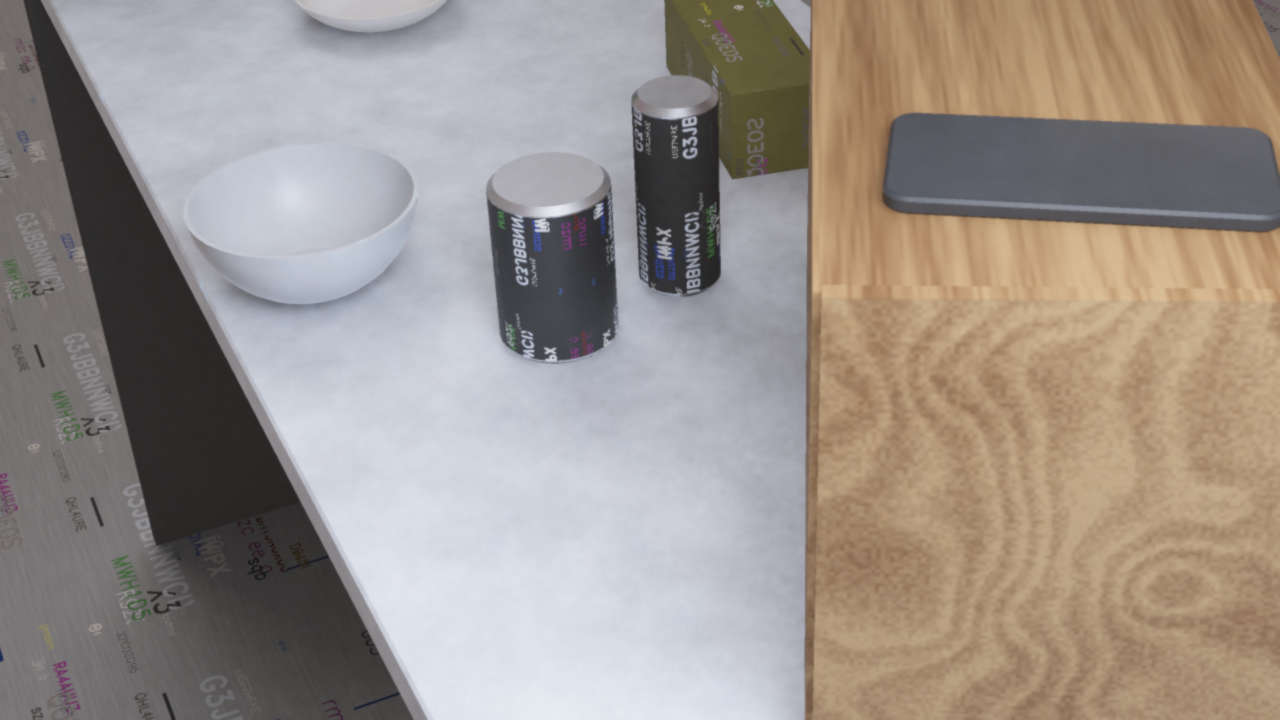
distance from camera to the box located at (746, 79)? (in meters)
Approximately 1.30m.

delta depth pixel (603, 258) vs pixel (1113, 25)? (in meters)
Approximately 0.21m.

Distance of the can located at (553, 256) from the lens? (in meters)
That's 1.09m.

Estimate the distance from the camera to the phone located at (1083, 172). (in meters)
About 0.77m from the camera.

